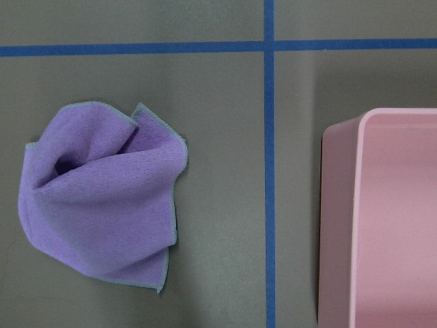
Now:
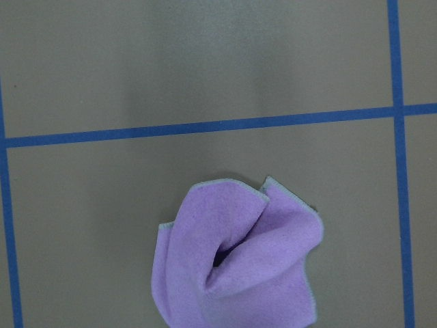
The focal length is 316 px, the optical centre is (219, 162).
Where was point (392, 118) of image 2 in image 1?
[262, 52]
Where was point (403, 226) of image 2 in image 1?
[268, 159]
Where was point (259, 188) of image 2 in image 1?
[130, 114]
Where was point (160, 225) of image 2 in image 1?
[26, 145]
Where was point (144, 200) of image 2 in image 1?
[15, 120]
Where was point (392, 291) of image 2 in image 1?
[254, 221]
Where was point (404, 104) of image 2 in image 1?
[274, 39]
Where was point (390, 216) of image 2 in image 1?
[256, 148]
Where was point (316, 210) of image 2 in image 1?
[184, 138]
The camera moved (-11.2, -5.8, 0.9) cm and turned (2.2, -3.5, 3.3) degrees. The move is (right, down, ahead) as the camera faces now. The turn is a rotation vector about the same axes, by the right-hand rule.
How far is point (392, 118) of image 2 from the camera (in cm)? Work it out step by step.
Same point in image 1: (262, 52)
Lens distortion: small
Without the rotation = (262, 52) rotated by (-2.2, 3.5, -3.3) degrees = (275, 62)
Shift in x = 275 - 392 = -117 px
Pixels from centre = 275 - 219 = 56 px
Depth = (focal length * move right - pixels from centre * move ahead) / shift = (316 * (-11.2) - 56 * 0.9) / (-117) = (-3539.2 - 50.4) / (-117) = -3589.6 / (-117) = 30.7 cm
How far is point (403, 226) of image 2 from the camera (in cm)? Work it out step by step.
Same point in image 1: (268, 159)
Lens distortion: small
Without the rotation = (268, 159) rotated by (-2.2, 3.5, -3.3) degrees = (288, 168)
Shift in x = 288 - 403 = -115 px
Pixels from centre = 288 - 219 = 69 px
Depth = (focal length * move right - pixels from centre * move ahead) / shift = (316 * (-11.2) - 69 * 0.9) / (-115) = (-3539.2 - 62.1) / (-115) = -3601.3 / (-115) = 31.3 cm
